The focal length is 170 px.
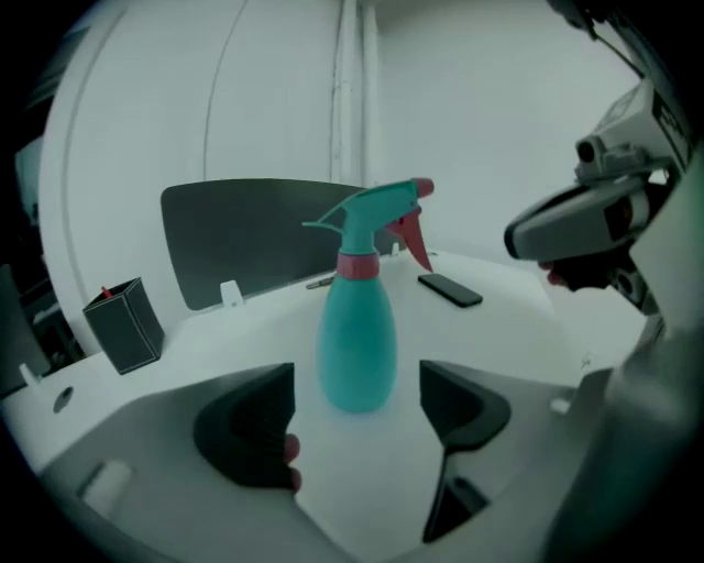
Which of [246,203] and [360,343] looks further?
[246,203]

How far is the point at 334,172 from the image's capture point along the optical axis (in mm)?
638

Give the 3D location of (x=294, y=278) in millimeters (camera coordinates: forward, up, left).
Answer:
(401, 6, 149)

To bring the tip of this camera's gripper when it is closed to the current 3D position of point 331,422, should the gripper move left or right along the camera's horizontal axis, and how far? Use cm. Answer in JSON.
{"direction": "left", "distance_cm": 2.9}

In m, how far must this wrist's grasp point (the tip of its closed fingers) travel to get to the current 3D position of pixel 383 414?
0.08

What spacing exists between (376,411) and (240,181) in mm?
404

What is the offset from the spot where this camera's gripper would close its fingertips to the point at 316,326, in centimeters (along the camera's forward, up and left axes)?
(15.5, -2.1, 7.0)

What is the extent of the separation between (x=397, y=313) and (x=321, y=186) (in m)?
0.34

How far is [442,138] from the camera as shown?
585 mm

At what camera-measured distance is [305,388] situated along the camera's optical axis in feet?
0.53

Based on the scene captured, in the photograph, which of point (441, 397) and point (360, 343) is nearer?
point (441, 397)

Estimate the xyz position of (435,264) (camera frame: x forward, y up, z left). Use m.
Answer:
(0.577, 0.061, -0.300)

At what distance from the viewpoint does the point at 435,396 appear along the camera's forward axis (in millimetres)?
71

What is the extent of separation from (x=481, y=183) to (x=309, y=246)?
775 millimetres

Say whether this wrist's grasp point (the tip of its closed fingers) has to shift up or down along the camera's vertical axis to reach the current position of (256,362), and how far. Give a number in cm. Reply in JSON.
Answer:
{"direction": "down", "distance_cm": 5.4}

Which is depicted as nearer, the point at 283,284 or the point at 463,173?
the point at 283,284

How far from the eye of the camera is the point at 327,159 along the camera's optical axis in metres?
0.62

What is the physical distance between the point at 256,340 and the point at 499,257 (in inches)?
35.62

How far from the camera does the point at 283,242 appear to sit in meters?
0.35

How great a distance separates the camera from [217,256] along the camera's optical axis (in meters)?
0.26

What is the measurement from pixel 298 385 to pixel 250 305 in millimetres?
225

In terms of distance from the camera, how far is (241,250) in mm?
289

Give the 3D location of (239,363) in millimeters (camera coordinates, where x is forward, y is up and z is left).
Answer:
(181, -110, 152)

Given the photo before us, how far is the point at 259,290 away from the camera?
341 mm

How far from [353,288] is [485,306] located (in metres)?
0.35

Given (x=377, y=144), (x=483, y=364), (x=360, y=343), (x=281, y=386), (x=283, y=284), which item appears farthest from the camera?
(x=377, y=144)

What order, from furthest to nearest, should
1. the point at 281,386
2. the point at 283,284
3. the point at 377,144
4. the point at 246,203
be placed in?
the point at 377,144 > the point at 283,284 > the point at 246,203 > the point at 281,386
